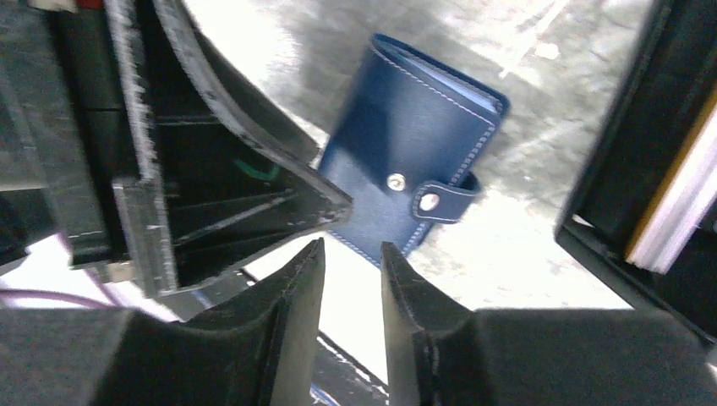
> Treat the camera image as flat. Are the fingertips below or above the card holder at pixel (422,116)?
below
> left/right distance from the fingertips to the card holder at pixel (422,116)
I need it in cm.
right 3.1
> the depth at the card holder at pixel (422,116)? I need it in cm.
16.4
